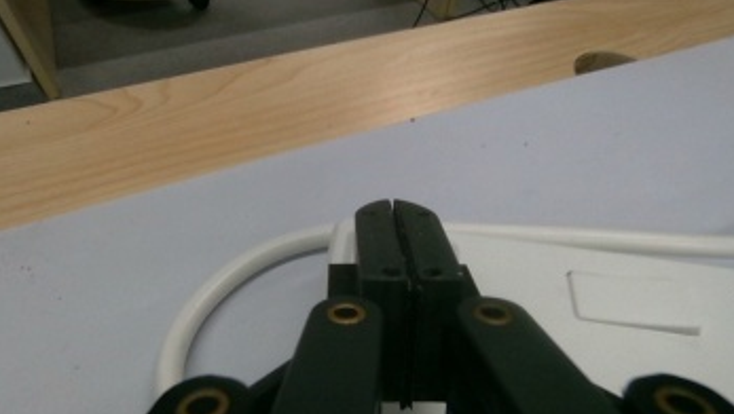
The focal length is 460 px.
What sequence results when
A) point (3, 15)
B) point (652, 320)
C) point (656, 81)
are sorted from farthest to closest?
point (3, 15), point (656, 81), point (652, 320)

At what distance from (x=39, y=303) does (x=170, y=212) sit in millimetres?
47

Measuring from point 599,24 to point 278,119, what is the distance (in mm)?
227

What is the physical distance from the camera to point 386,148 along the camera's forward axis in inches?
7.24

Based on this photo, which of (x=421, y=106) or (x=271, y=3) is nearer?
(x=421, y=106)

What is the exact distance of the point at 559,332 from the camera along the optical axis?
0.110 metres

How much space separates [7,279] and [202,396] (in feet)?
0.384

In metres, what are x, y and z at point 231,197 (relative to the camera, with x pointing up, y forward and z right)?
(0.003, 0.162, -0.049)

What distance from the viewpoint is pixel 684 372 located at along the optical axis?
10.5 centimetres

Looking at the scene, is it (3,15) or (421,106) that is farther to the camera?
(3,15)

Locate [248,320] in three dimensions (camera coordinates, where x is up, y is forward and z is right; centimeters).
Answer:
(-3.3, 13.1, -3.5)

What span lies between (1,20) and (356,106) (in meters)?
1.175

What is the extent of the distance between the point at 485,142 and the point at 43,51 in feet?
4.489

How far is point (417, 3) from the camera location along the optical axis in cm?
164.7

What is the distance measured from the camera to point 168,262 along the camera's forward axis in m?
0.142

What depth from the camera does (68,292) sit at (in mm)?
133

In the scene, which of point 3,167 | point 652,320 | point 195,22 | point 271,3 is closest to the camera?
point 652,320

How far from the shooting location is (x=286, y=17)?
1524 millimetres

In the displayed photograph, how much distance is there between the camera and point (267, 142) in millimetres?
213

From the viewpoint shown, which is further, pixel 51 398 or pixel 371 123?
pixel 371 123

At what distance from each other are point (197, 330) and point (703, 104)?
0.239 metres

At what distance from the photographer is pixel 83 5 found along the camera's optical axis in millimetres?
1487

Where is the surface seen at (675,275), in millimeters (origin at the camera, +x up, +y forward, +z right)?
(-18, 123, 80)
